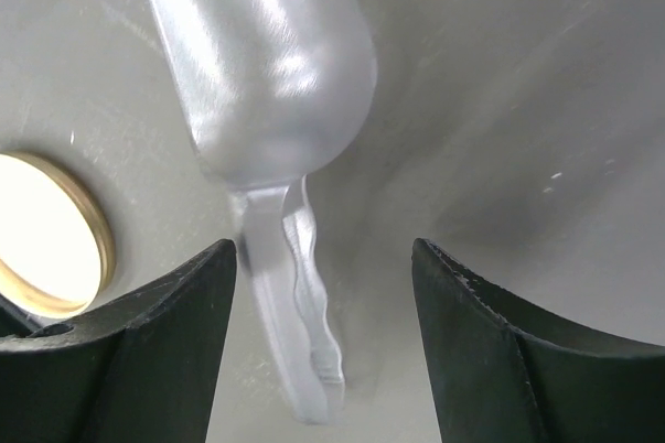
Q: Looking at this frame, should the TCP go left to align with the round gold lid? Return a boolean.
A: True
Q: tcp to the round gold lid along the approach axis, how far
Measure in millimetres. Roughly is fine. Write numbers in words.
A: Thirty-three millimetres
